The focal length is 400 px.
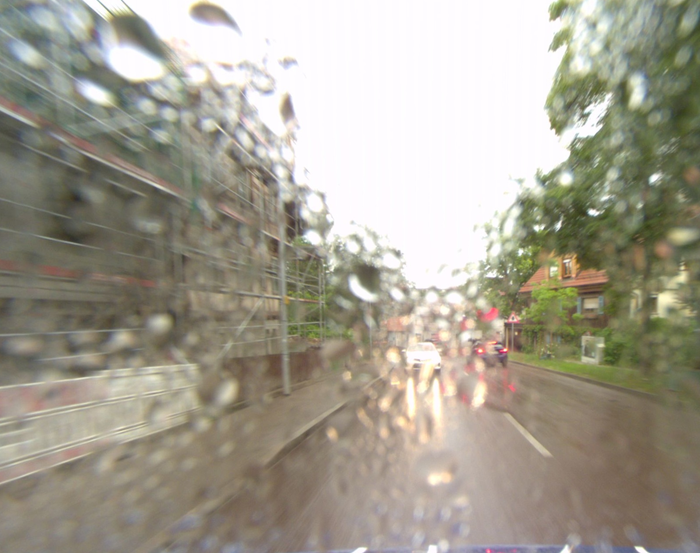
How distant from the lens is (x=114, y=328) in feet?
37.0

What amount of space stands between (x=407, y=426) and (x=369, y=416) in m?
1.47

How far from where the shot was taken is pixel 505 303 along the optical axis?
3691 cm

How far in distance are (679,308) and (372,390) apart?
21.0m

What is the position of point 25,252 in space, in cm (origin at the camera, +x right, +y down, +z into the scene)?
(-587, -32, 917)

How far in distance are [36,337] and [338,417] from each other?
20.1 feet

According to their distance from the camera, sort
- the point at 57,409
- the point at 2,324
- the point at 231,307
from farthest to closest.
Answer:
1. the point at 231,307
2. the point at 2,324
3. the point at 57,409

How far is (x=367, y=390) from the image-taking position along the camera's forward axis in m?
12.3

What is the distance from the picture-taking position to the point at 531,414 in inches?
289

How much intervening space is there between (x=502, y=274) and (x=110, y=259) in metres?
38.7

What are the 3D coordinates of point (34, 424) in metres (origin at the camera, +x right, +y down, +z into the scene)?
(-3.15, 1.56, 4.69)

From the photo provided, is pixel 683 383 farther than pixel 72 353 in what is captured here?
No

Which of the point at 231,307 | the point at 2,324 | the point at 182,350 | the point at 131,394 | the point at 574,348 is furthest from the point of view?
the point at 574,348

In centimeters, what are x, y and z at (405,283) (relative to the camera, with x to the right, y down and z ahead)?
(529, 63, 3718)

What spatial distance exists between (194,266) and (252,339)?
13.7ft

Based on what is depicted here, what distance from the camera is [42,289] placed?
30.9 ft

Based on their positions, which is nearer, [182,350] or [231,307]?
[182,350]

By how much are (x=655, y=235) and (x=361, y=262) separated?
1021 inches

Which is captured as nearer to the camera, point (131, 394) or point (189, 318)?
point (131, 394)

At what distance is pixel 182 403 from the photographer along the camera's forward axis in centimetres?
714

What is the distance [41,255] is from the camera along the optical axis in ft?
31.2

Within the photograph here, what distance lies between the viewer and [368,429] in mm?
7289

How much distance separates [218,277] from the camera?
13.6 meters
